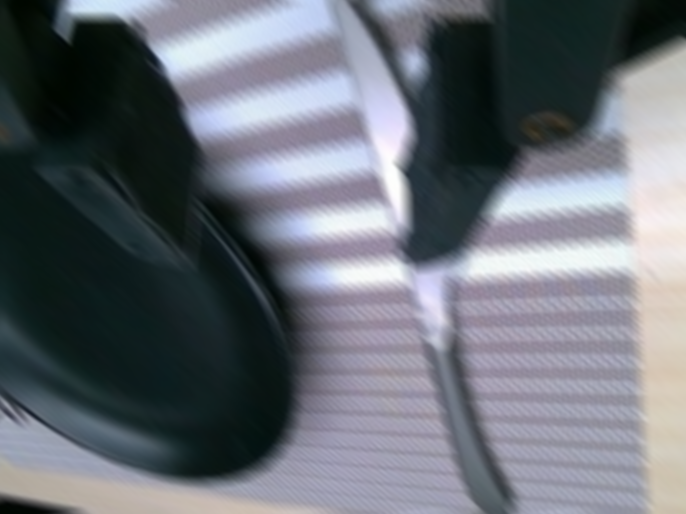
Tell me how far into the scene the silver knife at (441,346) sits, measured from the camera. ~20.8 centimeters.
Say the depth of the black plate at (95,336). ~27.8 centimeters.
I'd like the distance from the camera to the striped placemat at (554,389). ~20.8 centimeters.
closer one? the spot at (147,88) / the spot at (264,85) The spot at (147,88).
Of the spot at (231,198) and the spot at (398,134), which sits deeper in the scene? The spot at (231,198).
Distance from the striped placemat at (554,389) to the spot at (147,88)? ~18.1 centimeters.
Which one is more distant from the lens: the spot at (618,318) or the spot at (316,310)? The spot at (316,310).
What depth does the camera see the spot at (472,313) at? ~20.1 centimeters.
